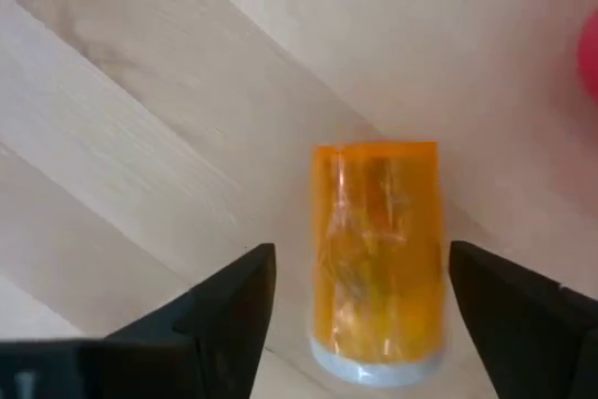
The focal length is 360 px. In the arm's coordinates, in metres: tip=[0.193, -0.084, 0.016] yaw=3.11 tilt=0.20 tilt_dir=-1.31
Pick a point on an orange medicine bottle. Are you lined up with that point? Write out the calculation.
Orange medicine bottle: at (377, 261)
Going straight down, the gripper lands at: (369, 260)
Gap right in the picture ≈ 0.002 m
Gap up in the picture ≈ 0.003 m
Picture right, in the arm's axes = (cos(yaw), sin(yaw)) = (cos(3.11), sin(3.11)) = (-1.000, 0.032)
Picture up, in the arm's axes = (-sin(yaw), cos(yaw)) = (-0.032, -1.000)
Move = gap right * picture right + gap up * picture up = 0.002 * (-1.000, 0.032) + 0.003 * (-0.032, -1.000) = (-0.002, -0.003) m
New position = tip + move = (0.193, -0.084) + (-0.002, -0.003) = (0.191, -0.087) m
Distance to move = sqrt((-0.002)^2 + (-0.003)^2) = 0.004 m
Lined up (within 0.02 m)? 0.004 < 0.02, so yes
